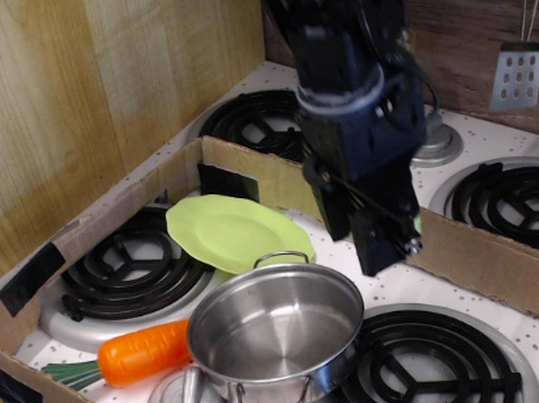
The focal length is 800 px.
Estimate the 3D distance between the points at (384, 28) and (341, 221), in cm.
13.0
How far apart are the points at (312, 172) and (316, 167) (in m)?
0.003
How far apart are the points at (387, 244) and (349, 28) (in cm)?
12.5
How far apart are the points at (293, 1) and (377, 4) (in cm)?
3.9
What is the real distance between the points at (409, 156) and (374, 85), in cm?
4.7
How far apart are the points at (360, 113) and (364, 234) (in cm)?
6.0
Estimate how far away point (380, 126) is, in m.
0.37
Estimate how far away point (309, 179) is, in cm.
42.2
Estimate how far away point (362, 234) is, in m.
0.39
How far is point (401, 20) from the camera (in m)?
0.35
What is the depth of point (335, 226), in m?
0.44
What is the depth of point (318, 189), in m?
0.42
